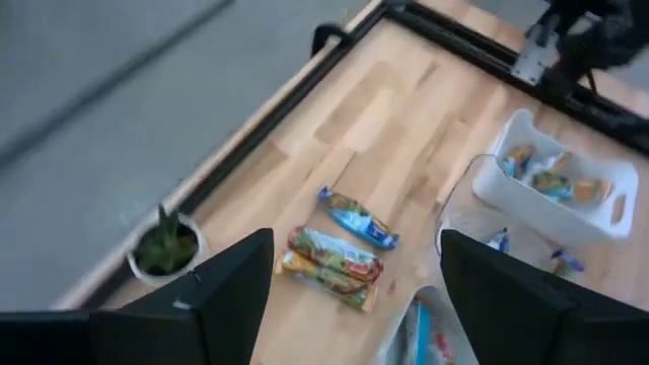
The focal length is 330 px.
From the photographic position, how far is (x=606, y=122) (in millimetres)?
596

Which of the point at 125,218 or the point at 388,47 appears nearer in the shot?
the point at 388,47

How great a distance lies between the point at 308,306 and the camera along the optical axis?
1.351 ft

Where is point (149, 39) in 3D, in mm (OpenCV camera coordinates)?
(-931, -769, 1705)

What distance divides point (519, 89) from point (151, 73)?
1.612 m

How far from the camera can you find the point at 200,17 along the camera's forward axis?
181.8 centimetres

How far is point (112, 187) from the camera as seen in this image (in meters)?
1.308

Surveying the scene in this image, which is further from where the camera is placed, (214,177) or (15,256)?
(15,256)

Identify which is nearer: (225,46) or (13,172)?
(13,172)

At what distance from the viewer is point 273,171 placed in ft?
1.607

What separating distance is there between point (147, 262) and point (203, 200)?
0.135 m

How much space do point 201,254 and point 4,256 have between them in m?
1.289

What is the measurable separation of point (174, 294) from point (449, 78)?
0.661 meters

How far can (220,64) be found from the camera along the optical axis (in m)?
1.676

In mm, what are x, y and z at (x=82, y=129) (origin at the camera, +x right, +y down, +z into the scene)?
(-1070, -247, 1421)

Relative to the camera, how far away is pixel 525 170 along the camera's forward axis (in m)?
0.518

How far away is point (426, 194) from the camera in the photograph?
506 mm
